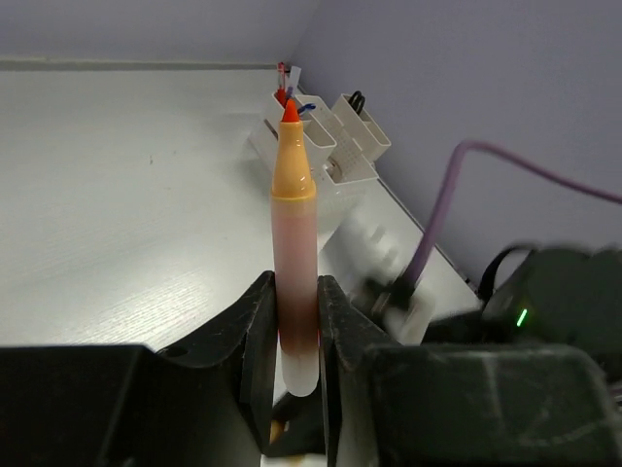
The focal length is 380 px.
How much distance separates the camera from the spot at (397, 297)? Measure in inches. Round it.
Estimated at 8 in.
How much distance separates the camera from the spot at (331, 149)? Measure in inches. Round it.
Estimated at 22 in.
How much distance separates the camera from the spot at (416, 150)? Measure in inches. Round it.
Estimated at 33 in.
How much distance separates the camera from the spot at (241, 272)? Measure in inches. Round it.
Estimated at 20 in.
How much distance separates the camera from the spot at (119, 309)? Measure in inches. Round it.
Estimated at 16 in.
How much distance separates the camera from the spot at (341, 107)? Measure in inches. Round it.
Estimated at 27 in.
